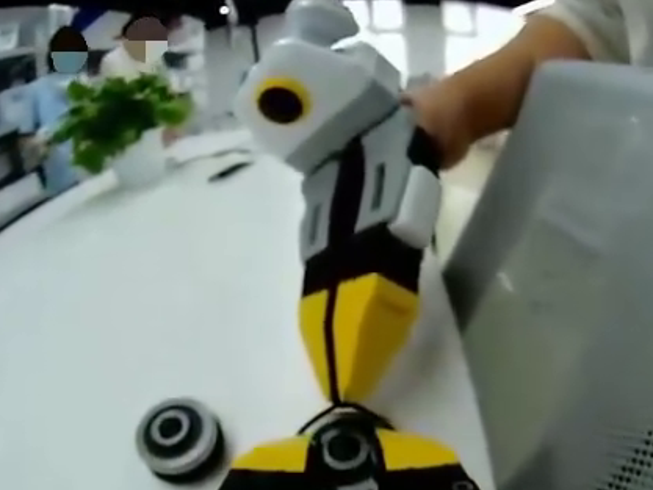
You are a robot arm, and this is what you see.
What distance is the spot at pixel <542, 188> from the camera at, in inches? 7.4 inches, roughly.
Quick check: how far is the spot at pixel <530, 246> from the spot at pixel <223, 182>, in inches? I'd say 20.8 inches.
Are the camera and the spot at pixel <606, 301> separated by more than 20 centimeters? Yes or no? no
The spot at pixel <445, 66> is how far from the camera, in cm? 433.8 centimeters, roughly.
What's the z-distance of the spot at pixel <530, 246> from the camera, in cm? 19.0 centimeters.
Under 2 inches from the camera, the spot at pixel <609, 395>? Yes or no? no
